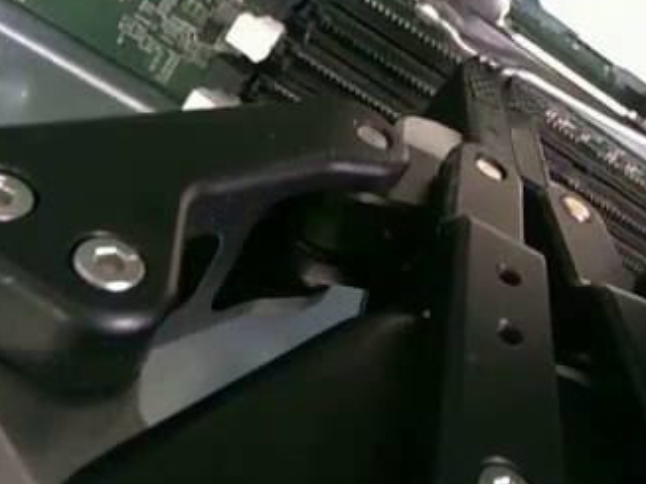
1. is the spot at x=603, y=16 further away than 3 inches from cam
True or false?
True.
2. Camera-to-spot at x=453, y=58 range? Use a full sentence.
From where the picture was taken, the spot at x=453, y=58 is about 6.5 inches away.
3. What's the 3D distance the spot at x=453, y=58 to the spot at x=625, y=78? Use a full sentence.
As the crow flies, the spot at x=453, y=58 to the spot at x=625, y=78 is 1.5 inches.
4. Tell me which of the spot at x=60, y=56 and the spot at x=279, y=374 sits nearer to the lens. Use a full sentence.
Measured from the camera, the closer of the spot at x=60, y=56 and the spot at x=279, y=374 is the spot at x=279, y=374.
